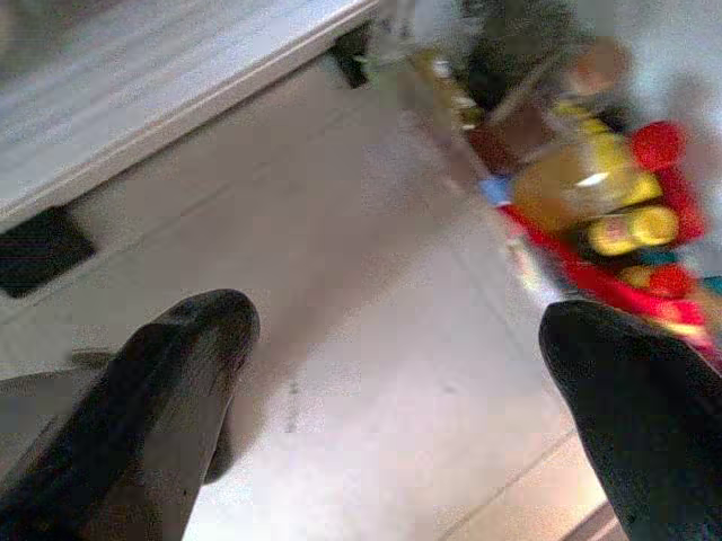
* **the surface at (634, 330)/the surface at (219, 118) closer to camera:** the surface at (634, 330)
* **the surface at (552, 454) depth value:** 691 mm
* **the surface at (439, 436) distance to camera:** 670 mm
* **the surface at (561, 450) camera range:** 693 mm
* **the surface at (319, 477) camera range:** 645 mm
